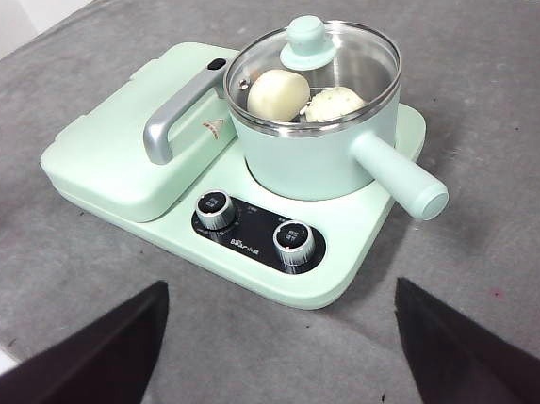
Prompt: Relative to the camera, is pixel (23, 357) nearer than the green knob at (306, 42)? Write 1 for yes and 0 for no.
Response: 0

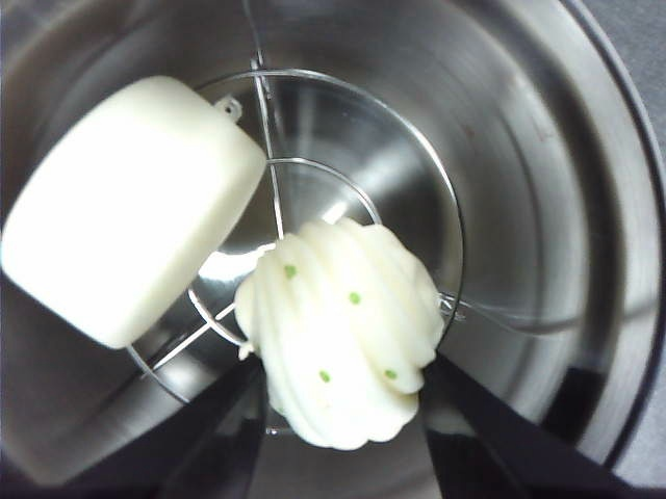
Prompt: Relative to the camera, is the oblong bun at (128, 208) nearer than pixel (598, 466)? Write 1 for yes and 0 for no.
Response: 0

